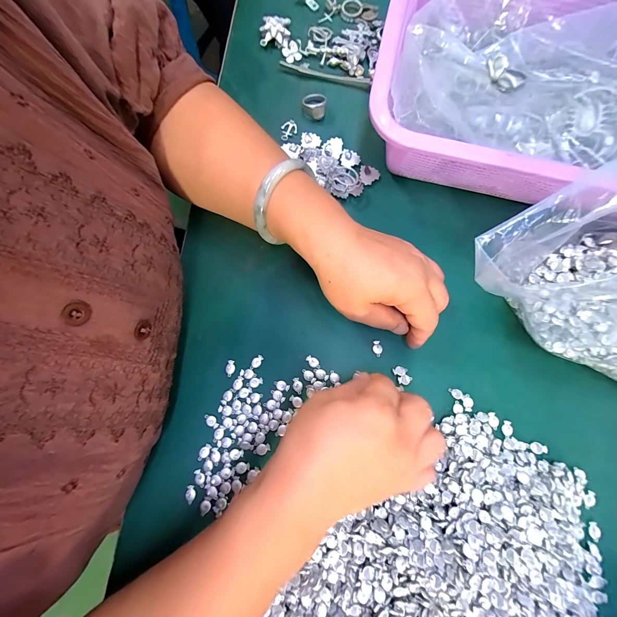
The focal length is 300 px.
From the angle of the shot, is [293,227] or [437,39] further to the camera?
[437,39]

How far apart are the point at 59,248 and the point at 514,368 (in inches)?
13.47

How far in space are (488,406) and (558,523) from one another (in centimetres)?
9.2

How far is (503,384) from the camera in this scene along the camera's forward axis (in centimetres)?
26.1

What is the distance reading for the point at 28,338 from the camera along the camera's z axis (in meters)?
0.153

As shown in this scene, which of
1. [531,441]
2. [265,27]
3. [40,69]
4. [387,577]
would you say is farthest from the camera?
[265,27]

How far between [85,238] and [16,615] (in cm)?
19.7

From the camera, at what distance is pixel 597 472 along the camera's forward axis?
0.812ft

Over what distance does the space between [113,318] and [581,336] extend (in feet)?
1.086

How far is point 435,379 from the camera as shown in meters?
0.264

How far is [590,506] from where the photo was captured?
242 millimetres

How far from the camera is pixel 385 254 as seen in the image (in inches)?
8.12

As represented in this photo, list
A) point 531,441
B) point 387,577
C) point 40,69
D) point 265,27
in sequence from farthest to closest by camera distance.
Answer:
point 265,27
point 531,441
point 387,577
point 40,69

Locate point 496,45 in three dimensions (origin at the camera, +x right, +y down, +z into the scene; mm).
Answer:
(176, -246, 277)

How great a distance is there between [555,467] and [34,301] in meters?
0.380

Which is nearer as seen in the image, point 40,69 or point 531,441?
point 40,69

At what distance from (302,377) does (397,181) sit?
214 millimetres

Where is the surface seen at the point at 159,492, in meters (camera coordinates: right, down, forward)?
(-0.124, 0.153, 0.246)

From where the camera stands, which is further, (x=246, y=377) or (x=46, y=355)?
(x=246, y=377)

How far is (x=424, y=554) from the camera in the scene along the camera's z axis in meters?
0.222

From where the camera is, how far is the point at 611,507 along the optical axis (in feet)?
0.797

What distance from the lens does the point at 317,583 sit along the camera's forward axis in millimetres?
224

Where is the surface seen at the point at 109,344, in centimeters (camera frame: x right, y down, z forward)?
(-12.0, 2.1, 17.8)
